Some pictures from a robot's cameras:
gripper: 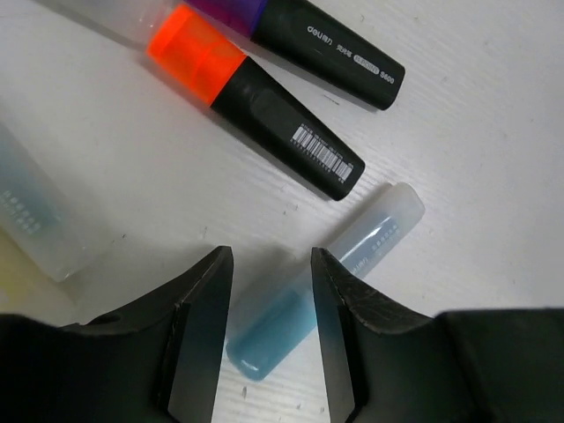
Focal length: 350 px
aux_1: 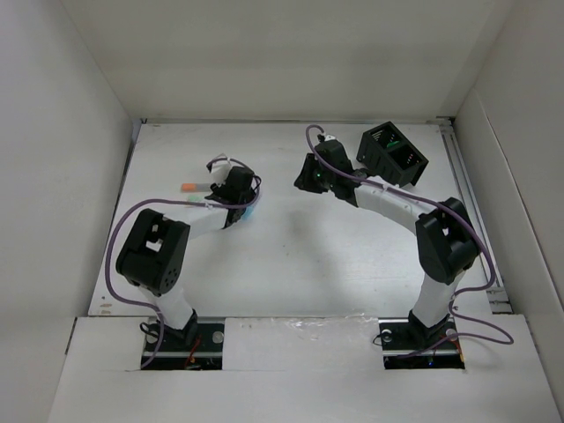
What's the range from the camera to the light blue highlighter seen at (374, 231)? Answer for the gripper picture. From where the picture was taken, the light blue highlighter seen at (374, 231) is about 0.166 metres away.
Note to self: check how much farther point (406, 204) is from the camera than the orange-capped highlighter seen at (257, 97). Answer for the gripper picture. From the camera, point (406, 204) is more distant than the orange-capped highlighter seen at (257, 97) by 0.027 metres.
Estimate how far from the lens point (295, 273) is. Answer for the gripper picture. The camera's distance to point (295, 273) comes out to 0.168 metres.
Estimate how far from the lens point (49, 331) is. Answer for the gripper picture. The camera depth at point (49, 331) is 0.040 metres.
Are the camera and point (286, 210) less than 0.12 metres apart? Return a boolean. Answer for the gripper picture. False
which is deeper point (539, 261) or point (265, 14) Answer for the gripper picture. Of point (539, 261) and point (265, 14), the one sitting further away is point (539, 261).
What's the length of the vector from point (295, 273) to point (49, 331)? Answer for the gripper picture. The actual distance between point (295, 273) and point (49, 331) is close to 0.132 metres.
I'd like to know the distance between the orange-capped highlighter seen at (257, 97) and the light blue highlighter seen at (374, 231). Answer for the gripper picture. The orange-capped highlighter seen at (257, 97) and the light blue highlighter seen at (374, 231) sit about 0.082 metres from each other.
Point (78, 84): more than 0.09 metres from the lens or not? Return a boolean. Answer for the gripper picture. True
